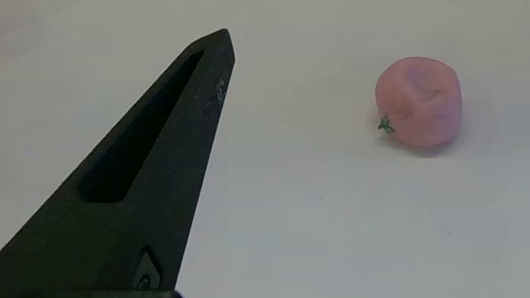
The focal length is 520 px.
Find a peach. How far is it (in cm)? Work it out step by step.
Position in the image: (418, 90)
Edge pixels: (418, 57), (418, 147)
Size in pixels = 147 − 57 = 90 px
Physical size ≈ 6.9 cm
Distance from the camera = focal length × physical size / size in pixels = 520 × 6.9 / 90 = 39.9 cm
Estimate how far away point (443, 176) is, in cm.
37.6
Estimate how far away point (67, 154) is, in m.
0.404
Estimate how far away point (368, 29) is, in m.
0.505
